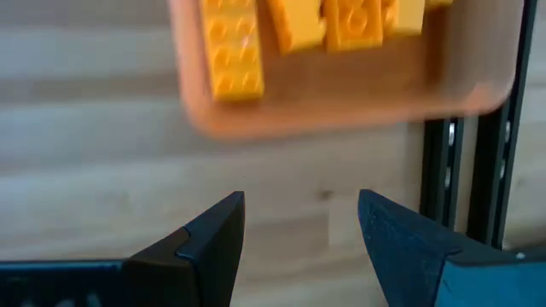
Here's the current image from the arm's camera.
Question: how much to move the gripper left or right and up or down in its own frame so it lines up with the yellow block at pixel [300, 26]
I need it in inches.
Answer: 0.1 in right; 2.7 in up.

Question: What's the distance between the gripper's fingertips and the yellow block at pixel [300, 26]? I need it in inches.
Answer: Approx. 4.5 in.

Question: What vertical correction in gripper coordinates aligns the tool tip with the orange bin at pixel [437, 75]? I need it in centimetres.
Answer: 3.7 cm up.

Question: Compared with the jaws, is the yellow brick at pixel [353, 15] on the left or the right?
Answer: Right.

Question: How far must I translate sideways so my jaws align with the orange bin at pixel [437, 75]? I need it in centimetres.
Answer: 11.5 cm right.

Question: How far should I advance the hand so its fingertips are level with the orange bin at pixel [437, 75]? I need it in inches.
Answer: Approx. 5.2 in.

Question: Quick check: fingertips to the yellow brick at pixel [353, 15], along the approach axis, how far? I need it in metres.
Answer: Approx. 0.091 m.

